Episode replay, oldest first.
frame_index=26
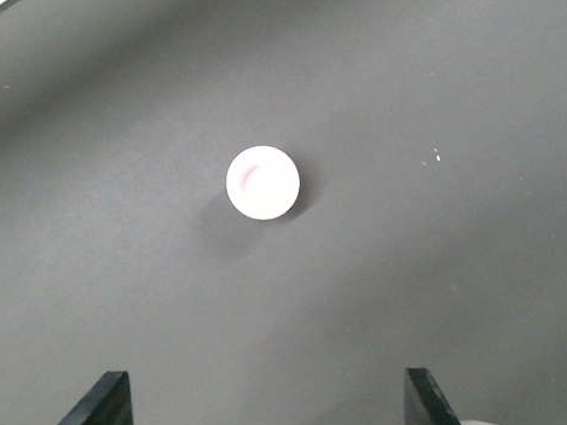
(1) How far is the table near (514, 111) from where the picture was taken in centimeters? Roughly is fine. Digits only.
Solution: 58
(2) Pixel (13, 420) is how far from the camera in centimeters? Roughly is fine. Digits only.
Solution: 57
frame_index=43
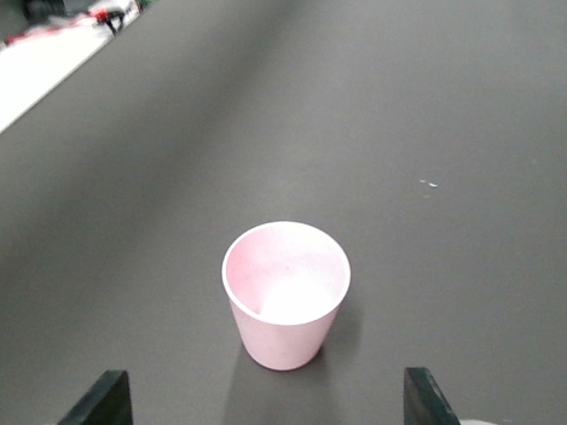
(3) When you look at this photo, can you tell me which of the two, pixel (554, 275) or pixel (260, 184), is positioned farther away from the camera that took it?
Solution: pixel (260, 184)
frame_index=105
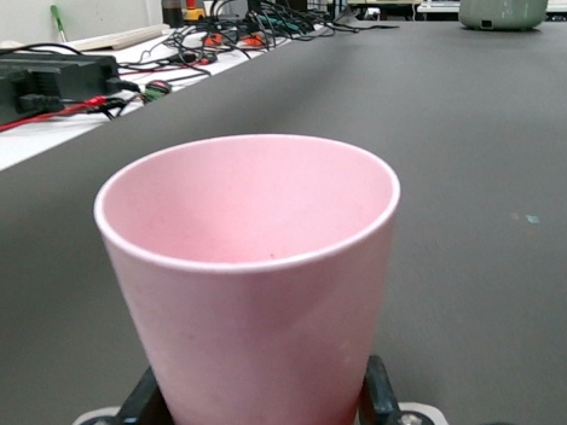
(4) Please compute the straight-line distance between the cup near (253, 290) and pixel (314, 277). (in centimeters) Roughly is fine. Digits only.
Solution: 1
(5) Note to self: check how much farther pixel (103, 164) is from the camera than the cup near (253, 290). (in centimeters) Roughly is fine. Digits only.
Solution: 34
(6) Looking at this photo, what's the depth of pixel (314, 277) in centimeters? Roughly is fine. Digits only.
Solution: 9
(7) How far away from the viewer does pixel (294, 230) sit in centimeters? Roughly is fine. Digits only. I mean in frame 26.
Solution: 57
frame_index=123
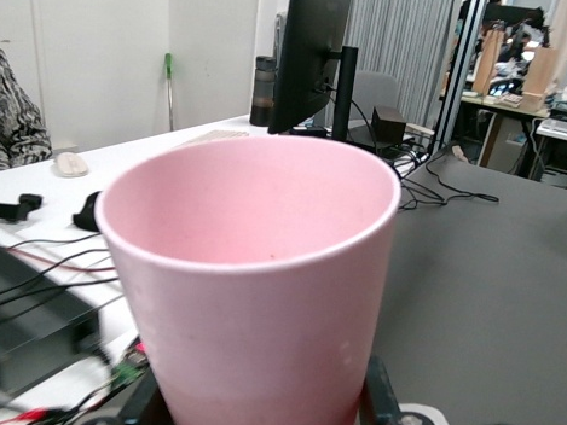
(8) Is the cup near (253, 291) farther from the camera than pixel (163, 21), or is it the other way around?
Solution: pixel (163, 21)
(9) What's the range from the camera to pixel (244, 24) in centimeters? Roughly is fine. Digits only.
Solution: 241
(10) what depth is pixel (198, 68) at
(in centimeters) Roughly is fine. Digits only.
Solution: 264
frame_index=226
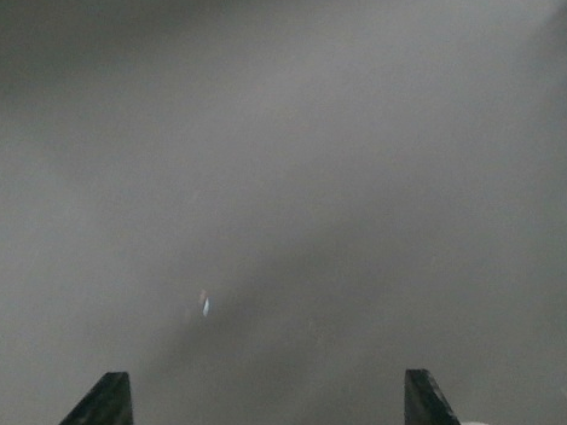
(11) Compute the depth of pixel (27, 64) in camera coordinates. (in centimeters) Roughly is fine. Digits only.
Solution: 40
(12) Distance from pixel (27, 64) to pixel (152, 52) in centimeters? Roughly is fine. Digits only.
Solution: 11
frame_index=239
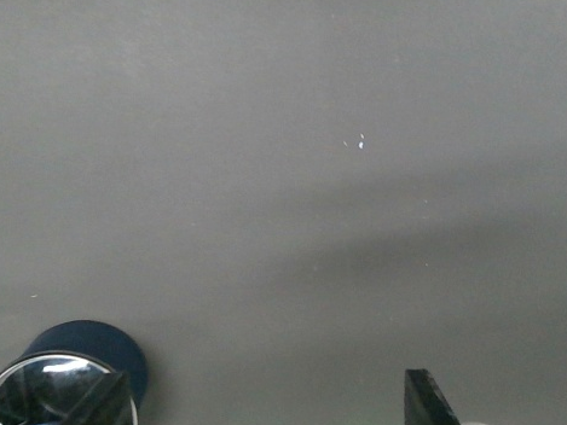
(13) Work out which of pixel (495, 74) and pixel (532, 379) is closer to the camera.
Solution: pixel (495, 74)
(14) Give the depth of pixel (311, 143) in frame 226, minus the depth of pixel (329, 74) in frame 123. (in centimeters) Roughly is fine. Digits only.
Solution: -73
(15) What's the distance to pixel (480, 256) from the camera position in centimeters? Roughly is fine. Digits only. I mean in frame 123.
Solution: 90
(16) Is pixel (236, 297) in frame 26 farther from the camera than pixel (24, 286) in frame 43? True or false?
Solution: True.
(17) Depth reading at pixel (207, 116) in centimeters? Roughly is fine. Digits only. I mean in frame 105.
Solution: 56
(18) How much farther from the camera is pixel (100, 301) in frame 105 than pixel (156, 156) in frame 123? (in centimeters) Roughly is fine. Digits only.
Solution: 11
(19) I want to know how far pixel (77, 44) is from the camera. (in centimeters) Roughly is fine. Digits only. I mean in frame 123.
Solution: 223
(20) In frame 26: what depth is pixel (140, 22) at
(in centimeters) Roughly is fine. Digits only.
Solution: 56
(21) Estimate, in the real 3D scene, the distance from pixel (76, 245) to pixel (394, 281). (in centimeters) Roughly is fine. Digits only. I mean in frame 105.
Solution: 19
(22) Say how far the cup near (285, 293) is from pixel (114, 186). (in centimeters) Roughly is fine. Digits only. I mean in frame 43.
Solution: 20
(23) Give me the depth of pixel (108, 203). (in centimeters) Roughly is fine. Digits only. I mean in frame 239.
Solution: 56
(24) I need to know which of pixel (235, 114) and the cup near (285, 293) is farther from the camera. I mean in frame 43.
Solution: pixel (235, 114)
